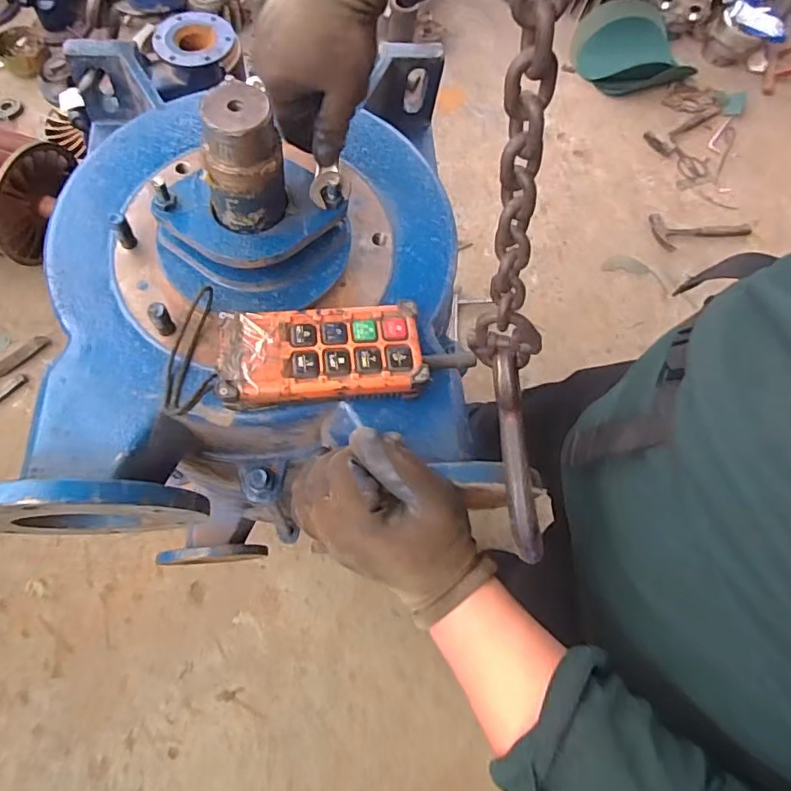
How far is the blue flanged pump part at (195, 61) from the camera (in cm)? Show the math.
Opposite edges: (193, 10), (193, 93)
Real span ≈ 20.6 cm
Span in the image = 93 − 10 = 83 px
Focal length ≈ 540 px
Depth = focal length × real span / span in the image = 540 × 20.6 / 83 = 134.0 cm
